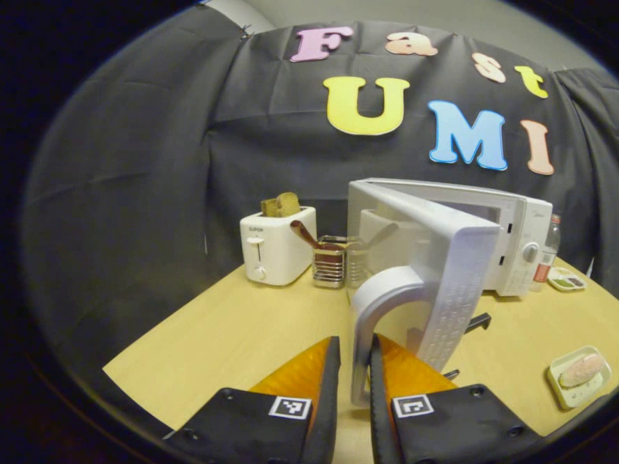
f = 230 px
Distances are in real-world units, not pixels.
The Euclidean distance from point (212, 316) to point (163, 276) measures 18 in.
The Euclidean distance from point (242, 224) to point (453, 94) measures 39 in.
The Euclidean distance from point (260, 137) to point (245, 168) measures 6 in.
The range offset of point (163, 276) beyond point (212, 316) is 11 in.
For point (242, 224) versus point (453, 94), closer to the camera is point (242, 224).
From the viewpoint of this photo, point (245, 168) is 34 in away.
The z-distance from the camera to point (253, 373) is 10 in.
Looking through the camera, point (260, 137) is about 32 in away.
